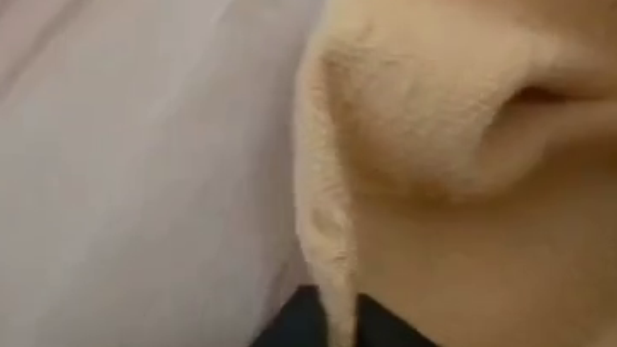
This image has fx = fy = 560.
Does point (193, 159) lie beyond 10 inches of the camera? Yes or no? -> no
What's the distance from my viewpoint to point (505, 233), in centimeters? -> 12.6
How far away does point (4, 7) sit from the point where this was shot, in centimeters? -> 12.1
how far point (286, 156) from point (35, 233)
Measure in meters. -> 0.055
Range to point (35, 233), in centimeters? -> 10.4
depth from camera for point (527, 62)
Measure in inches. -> 4.9
